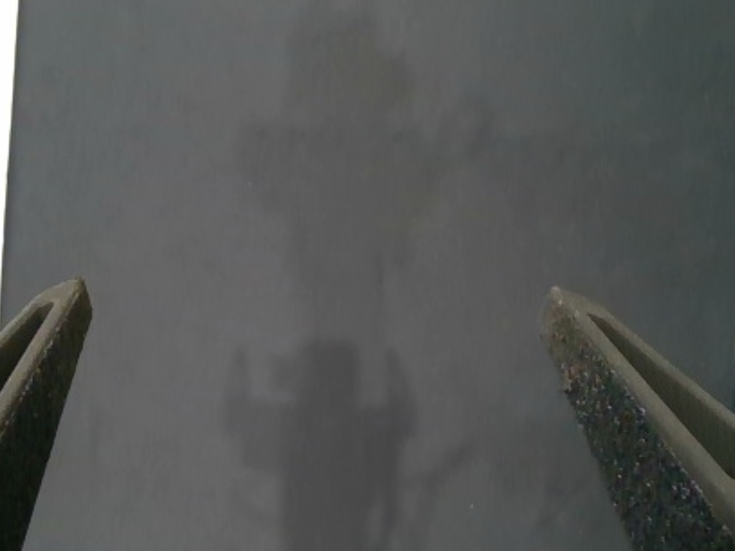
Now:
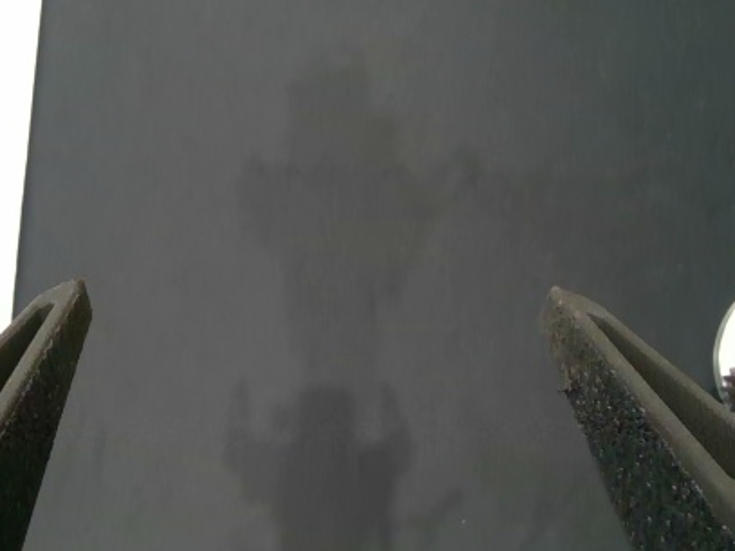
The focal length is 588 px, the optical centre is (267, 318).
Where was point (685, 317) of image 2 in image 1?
[712, 296]
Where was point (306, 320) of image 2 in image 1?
[309, 298]
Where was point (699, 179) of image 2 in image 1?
out of view
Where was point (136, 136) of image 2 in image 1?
[127, 97]
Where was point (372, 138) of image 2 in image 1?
[382, 100]
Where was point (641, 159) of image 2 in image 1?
[674, 125]
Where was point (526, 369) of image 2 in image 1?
[540, 351]
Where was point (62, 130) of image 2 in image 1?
[47, 91]
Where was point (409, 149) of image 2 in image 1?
[421, 112]
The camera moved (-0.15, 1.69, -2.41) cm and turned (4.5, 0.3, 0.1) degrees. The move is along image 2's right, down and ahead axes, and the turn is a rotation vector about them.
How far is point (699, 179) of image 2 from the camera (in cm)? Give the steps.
Same point in image 1: out of view, so can't triangulate
Depth: about 43.6 cm
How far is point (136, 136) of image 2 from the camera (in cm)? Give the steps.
Same point in image 1: (127, 97)
Lens distortion: small
With the camera's turn undone = (127, 97) rotated by (-4.5, -0.3, -0.1) degrees = (127, 148)
Shift in y = 148 - 136 = 12 px
Pixels from centre = 148 - 318 = -170 px
Depth = (focal length * move down - pixels from centre * move ahead) / shift = (588 * 1.69 - (-170) * (-2.41)) / 12 = (993.72 - 409.7) / 12 = 584.02 / 12 = 48.7 cm
